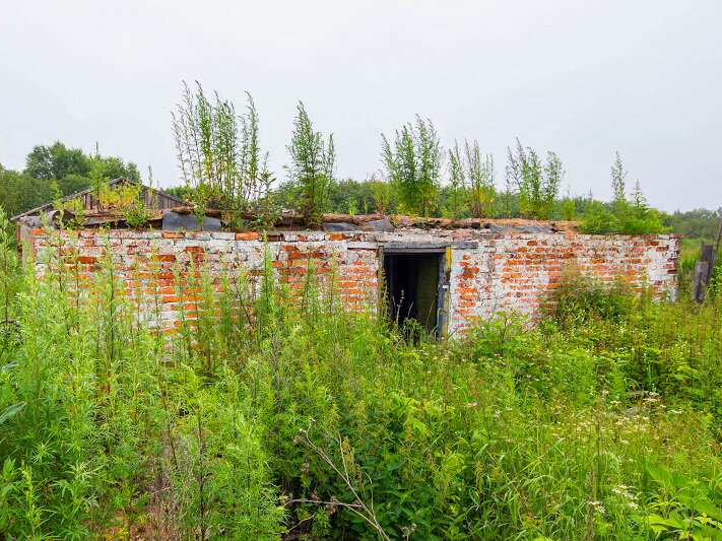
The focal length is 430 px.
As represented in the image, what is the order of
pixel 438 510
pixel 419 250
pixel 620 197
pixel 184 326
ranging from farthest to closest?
1. pixel 620 197
2. pixel 419 250
3. pixel 184 326
4. pixel 438 510

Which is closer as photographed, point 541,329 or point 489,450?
point 489,450

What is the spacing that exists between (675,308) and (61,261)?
870cm

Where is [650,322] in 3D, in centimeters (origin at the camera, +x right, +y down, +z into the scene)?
(443, 79, 675)

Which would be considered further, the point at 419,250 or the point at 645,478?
the point at 419,250

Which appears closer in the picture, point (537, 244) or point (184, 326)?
point (184, 326)

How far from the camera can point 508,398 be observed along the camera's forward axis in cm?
363

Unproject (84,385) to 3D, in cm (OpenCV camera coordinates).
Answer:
(-133, 55, 205)

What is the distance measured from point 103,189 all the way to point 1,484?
5109 millimetres

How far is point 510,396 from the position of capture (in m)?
3.57

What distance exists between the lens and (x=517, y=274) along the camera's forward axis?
7.38 metres

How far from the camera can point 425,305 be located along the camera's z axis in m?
7.62

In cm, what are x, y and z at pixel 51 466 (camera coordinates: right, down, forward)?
(-150, 95, 206)

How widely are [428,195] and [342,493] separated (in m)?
6.81

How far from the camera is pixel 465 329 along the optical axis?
22.9 ft

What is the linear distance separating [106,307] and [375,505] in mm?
2387

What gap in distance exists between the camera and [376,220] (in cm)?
661

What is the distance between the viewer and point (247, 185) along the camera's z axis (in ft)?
19.0

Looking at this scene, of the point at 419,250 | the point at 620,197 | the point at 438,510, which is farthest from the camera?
the point at 620,197

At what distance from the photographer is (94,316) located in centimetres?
323

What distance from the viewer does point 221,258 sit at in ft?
16.7

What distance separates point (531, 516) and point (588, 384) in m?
2.66

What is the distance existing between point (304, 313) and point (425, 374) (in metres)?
1.57
